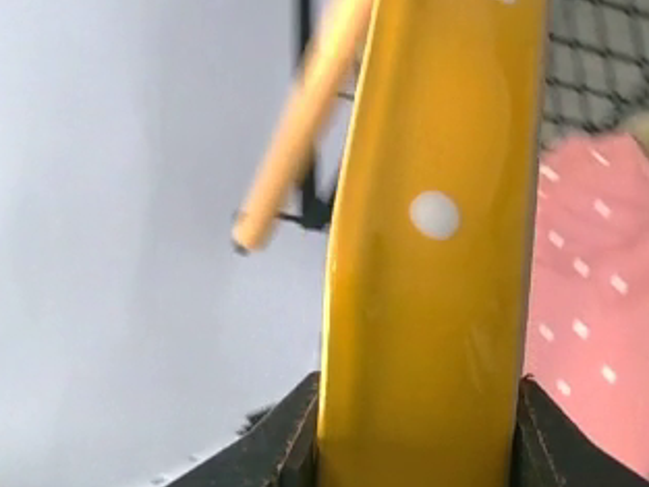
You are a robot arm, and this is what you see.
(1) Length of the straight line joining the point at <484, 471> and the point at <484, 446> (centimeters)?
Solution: 0.3 centimeters
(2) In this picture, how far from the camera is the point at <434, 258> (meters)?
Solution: 0.102 meters
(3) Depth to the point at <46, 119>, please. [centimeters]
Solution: 74.3 centimeters
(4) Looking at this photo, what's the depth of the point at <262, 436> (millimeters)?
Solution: 107 millimeters
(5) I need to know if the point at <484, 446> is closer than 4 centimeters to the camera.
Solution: no
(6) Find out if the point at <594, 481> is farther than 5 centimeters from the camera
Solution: yes
